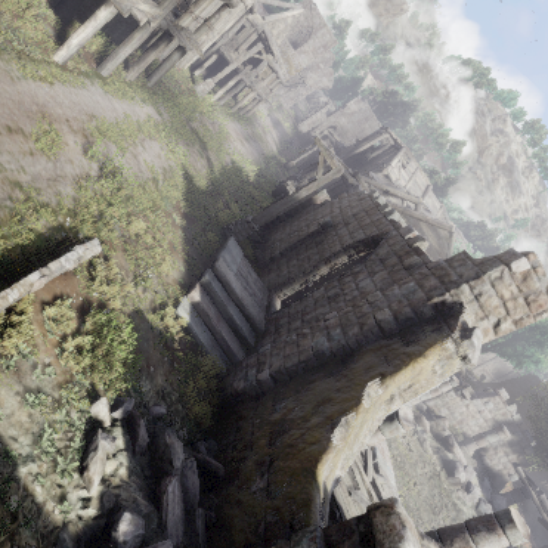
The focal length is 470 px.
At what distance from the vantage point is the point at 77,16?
14.3 m

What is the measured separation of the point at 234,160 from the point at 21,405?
20.9 metres

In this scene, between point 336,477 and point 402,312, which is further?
point 402,312

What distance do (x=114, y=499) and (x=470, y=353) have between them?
6.36 metres

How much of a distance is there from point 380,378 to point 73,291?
576 centimetres

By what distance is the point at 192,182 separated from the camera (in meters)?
16.5

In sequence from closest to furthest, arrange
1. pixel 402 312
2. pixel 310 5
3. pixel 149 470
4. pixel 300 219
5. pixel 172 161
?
pixel 149 470, pixel 402 312, pixel 172 161, pixel 300 219, pixel 310 5

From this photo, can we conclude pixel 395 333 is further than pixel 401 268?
No

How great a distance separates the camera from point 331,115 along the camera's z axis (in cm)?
7726

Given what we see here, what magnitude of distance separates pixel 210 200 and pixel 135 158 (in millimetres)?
5345

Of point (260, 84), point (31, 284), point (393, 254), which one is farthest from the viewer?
point (260, 84)

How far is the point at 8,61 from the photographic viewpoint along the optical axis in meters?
9.54

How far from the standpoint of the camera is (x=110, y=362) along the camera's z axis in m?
7.96

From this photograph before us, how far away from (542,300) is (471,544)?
4413mm

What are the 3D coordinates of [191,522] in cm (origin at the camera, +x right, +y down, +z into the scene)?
(-131, 372, 749)

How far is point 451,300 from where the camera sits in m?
9.80

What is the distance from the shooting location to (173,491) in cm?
736

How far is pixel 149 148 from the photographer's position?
14563 millimetres

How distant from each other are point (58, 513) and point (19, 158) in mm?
6113

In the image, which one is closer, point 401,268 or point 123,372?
point 123,372

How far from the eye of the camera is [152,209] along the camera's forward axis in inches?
485

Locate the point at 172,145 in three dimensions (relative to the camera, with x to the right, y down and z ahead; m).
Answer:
(-3.81, -4.81, 16.86)

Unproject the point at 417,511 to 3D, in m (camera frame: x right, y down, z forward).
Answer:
(4.86, 8.31, 18.90)
